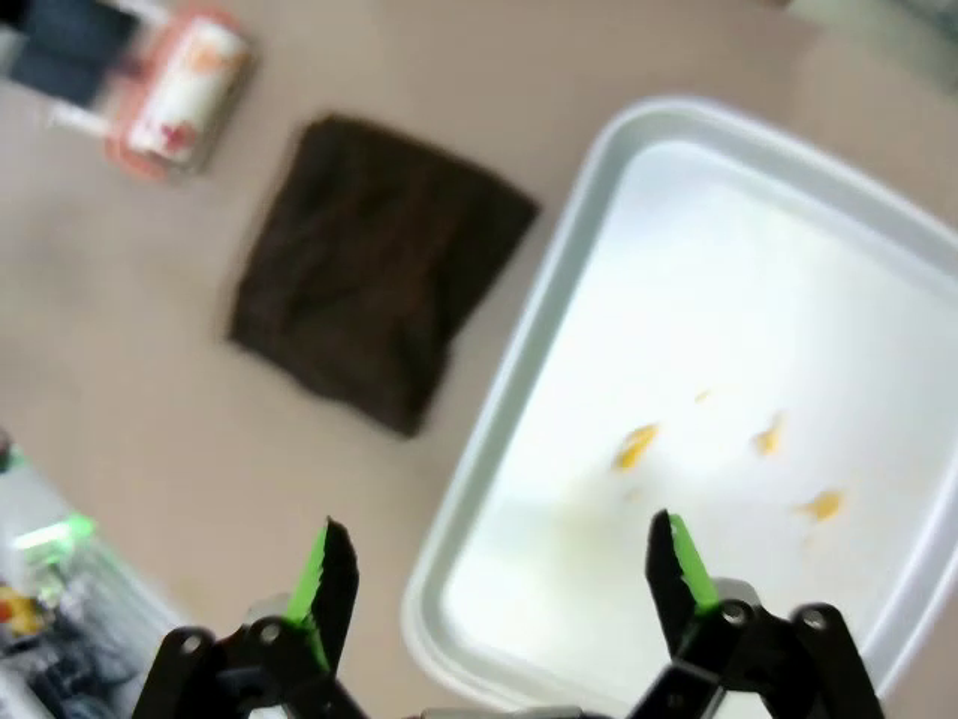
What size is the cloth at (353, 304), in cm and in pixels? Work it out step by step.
True size ≈ 16.2 cm
Edge pixels: (311, 390), (431, 149)
Size in the image = √((431 − 311)² + (390 − 149)²) = 269 px
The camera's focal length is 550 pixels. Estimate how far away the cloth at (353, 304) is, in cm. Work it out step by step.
Distance = focal length × true size ÷ size in the image = 550 × 16.2 ÷ 269 = 33.1 cm
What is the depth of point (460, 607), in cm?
30.5
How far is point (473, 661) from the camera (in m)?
0.293
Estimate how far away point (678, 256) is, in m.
0.283
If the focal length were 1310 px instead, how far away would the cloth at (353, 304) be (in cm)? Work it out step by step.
Distance = focal length × true size ÷ size in the image = 1310 × 16.2 ÷ 269 = 78.9 cm
